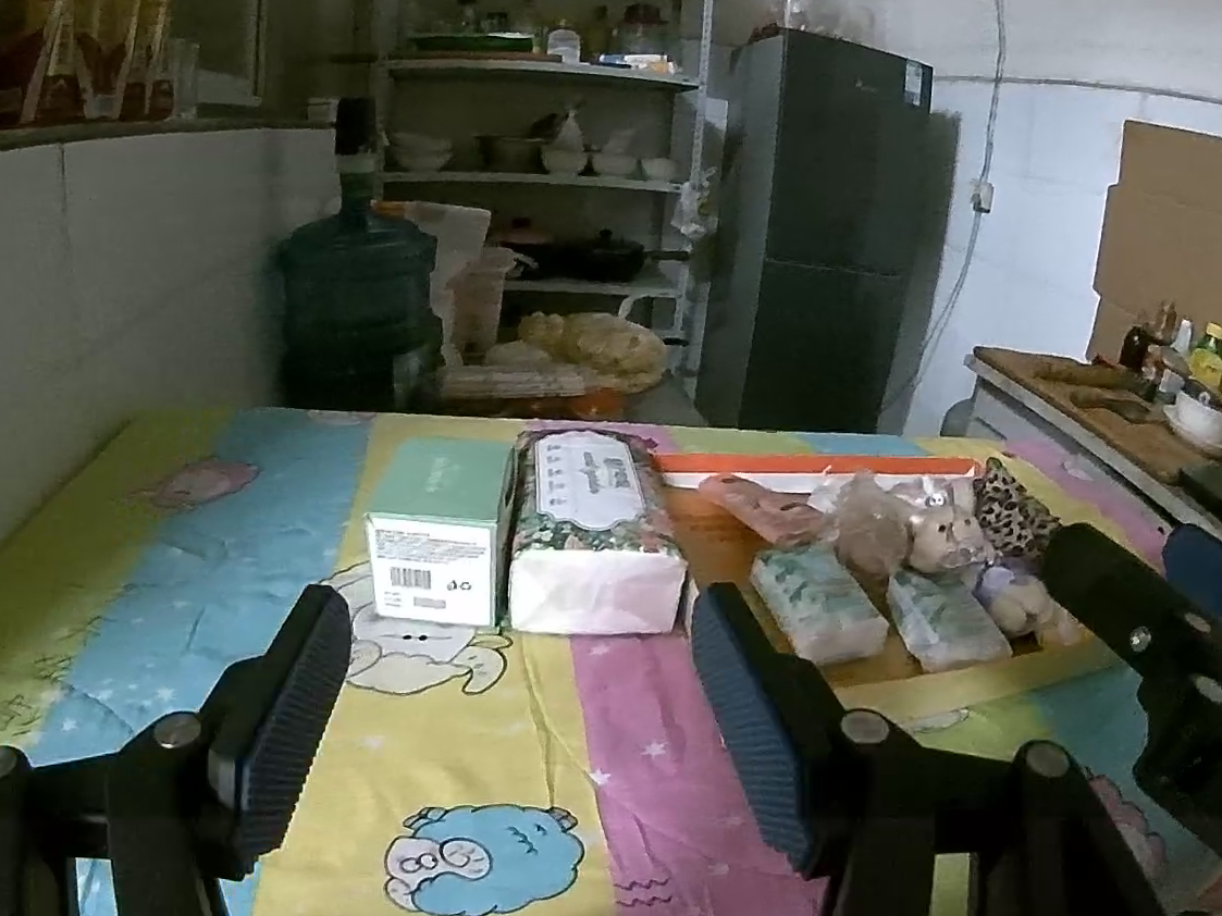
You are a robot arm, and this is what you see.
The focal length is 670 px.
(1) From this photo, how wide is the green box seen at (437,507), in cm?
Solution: About 6.9 centimetres.
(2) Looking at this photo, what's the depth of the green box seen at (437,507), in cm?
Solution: About 32.0 centimetres.
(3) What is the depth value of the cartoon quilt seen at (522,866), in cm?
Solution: About 21.0 centimetres.
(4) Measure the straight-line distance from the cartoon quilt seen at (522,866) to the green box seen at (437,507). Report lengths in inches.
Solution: About 6.8 inches.
